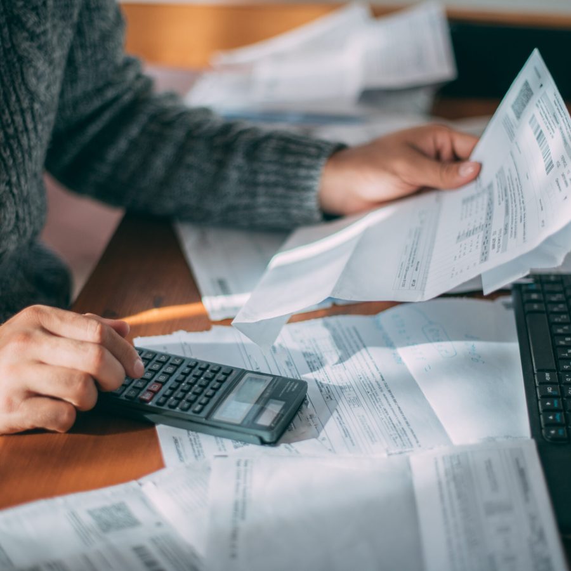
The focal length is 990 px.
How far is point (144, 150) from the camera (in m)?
0.946
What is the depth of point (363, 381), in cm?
71.9
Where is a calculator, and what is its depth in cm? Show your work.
Location: (207, 398)
Endpoints: (100, 393), (298, 408)
Apparent size = sqrt((298 - 100)^2 + (408 - 393)^2) = 199 px
True size ≈ 13.8 cm
Depth = focal length * true size / apparent size = 990 * 13.8 / 199 = 68.7 cm
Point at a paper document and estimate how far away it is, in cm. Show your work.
Location: (376, 382)
Endpoints: (157, 426), (519, 369)
Apparent size = sqrt((519 - 157)^2 + (426 - 369)^2) = 366 px
True size ≈ 26.8 cm
Depth = focal length * true size / apparent size = 990 * 26.8 / 366 = 72.5 cm
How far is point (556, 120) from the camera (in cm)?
71.9
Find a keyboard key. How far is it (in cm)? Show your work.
Location: (540, 342)
Endpoints: (534, 313), (545, 370)
Apparent size = sqrt((545 - 534)^2 + (370 - 313)^2) = 58 px
True size ≈ 4.3 cm
Depth = focal length * true size / apparent size = 990 * 4.3 / 58 = 73.4 cm
